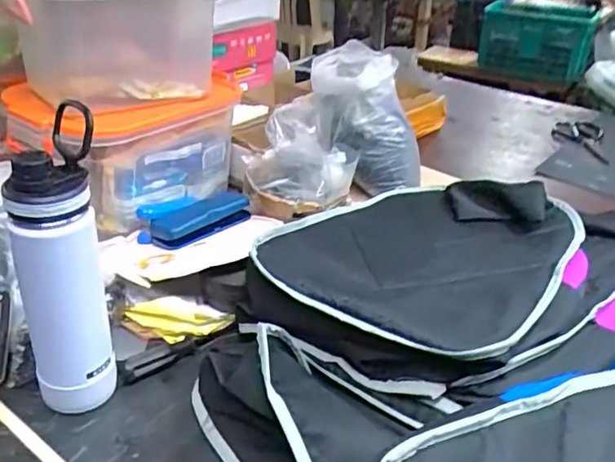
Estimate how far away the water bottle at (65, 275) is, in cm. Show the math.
Endpoints: (58, 105), (87, 412)
Real size ≈ 29.1 cm
Size in pixels = √((87 − 58)² + (412 − 105)²) = 308 px
Focal length ≈ 580 px
Depth = focal length × real size / size in pixels = 580 × 29.1 / 308 = 54.8 cm
